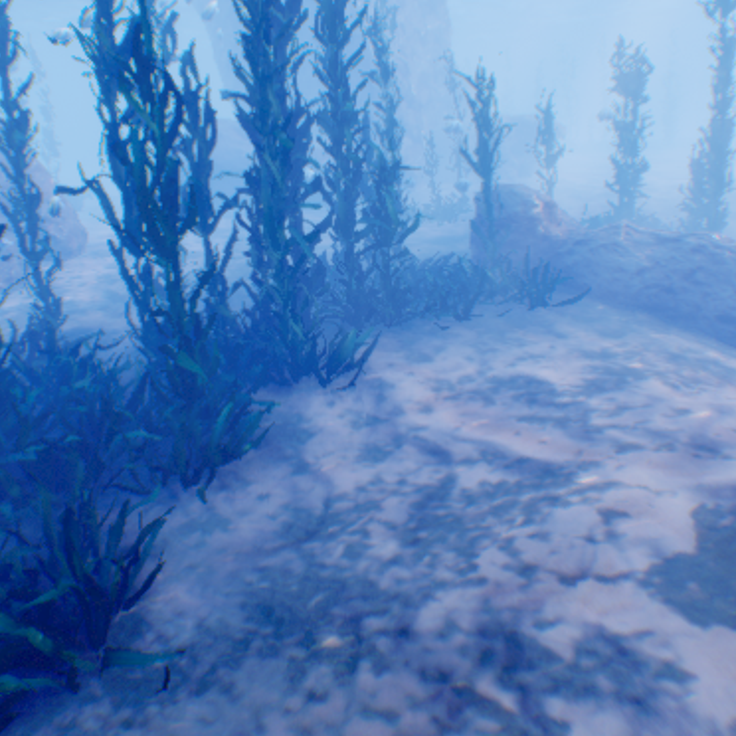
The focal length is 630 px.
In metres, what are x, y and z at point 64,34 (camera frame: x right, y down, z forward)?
(-7.81, -8.57, 14.76)

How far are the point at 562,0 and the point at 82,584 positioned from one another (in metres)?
63.9

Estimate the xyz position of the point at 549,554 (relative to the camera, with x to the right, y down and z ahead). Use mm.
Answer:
(1123, 1124, 4271)

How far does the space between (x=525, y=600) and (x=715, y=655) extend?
3.18 feet

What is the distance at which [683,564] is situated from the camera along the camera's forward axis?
3.88 meters

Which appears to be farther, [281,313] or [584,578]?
[281,313]

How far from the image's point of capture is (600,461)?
17.4ft

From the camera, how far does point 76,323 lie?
11.9m

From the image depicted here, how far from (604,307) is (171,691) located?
10164 mm

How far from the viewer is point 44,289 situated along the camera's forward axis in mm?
9777

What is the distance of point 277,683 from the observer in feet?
12.6

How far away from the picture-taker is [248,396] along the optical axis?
288 inches

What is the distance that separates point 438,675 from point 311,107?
29594 millimetres

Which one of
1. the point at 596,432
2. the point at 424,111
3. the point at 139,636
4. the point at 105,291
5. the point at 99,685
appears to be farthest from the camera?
the point at 424,111

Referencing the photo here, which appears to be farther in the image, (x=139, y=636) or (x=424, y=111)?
(x=424, y=111)

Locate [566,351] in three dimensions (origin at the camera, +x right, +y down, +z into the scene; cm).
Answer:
(284, -32, 931)

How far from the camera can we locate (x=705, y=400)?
6.46 meters

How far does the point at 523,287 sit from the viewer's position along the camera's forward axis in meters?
11.7

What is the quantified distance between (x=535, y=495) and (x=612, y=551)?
968 millimetres

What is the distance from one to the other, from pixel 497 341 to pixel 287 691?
7.04 metres

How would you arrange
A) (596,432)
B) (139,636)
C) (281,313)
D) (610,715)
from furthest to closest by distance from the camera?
1. (281,313)
2. (596,432)
3. (139,636)
4. (610,715)

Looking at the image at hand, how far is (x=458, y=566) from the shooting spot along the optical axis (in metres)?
4.47

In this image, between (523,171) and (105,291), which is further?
(523,171)
